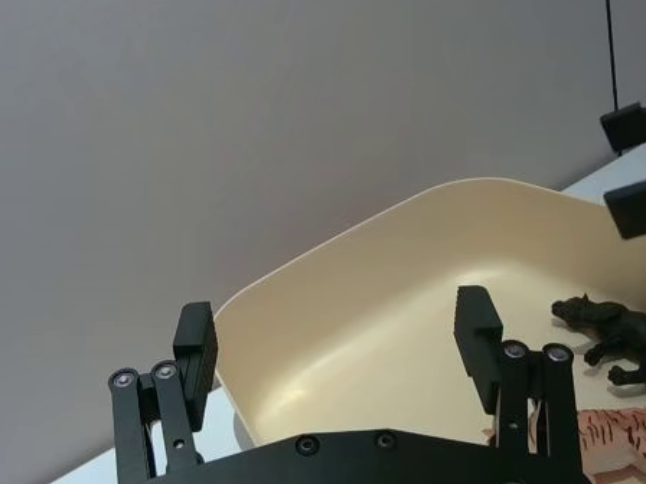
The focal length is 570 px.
What is the distance between the camera and the surface at (167, 355) (m)? Just the number. 0.393
How far would I have to move to get from the surface at (502, 164) to the surface at (167, 355) in a straight line (m)? Just the number. 0.319
Distance of the surface at (113, 332) from the lens (m)? Just the number. 0.368
Give me the depth of the surface at (10, 97). Report lengths in m. Just the number. 0.294
Distance between the surface at (85, 440) and the surface at (10, 97) please
Report lengths in m. Just the number. 0.226
From the surface at (113, 332), how far is the surface at (495, 260) (m)? Just the number. 0.279
Say how much deeper the surface at (508, 146) sits than the surface at (85, 440). Report lengths in m. Just the number. 0.113
